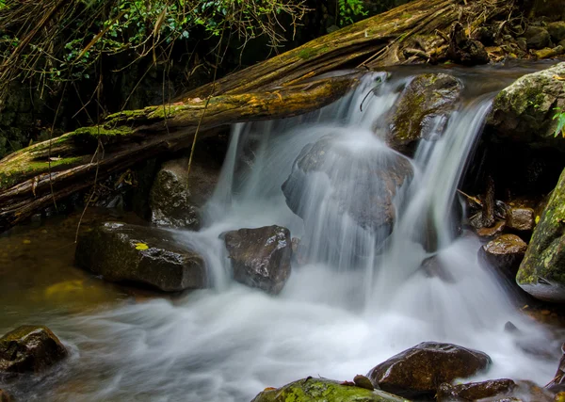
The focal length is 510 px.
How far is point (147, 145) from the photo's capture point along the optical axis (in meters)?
5.70

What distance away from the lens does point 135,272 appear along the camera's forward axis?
501cm

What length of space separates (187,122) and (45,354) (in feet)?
9.29

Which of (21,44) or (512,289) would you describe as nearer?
(21,44)

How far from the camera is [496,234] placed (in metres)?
5.03

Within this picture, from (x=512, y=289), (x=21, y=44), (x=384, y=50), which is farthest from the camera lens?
(x=384, y=50)

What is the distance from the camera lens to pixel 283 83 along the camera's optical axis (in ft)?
21.7

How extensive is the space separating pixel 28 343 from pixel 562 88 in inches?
199

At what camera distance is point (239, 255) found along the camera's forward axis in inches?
211

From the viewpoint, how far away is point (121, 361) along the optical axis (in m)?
4.12

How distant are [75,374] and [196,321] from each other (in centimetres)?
118

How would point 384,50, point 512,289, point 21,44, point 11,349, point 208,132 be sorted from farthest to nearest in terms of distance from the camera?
point 384,50, point 208,132, point 512,289, point 11,349, point 21,44

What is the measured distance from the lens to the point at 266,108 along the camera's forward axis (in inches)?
231

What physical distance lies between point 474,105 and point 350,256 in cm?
218

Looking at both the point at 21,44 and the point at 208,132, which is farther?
the point at 208,132

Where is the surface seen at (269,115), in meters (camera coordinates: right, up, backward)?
(-0.15, 1.00, -5.92)

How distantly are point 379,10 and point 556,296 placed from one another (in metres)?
5.71

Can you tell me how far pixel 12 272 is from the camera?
5332 millimetres

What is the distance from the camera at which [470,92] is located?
5.93 m

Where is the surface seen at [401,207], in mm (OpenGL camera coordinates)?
(1266, -70, -5418)

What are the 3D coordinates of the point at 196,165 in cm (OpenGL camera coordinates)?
(-111, 46, -658)

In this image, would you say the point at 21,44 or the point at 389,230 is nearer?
the point at 21,44

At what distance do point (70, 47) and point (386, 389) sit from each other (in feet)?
18.1
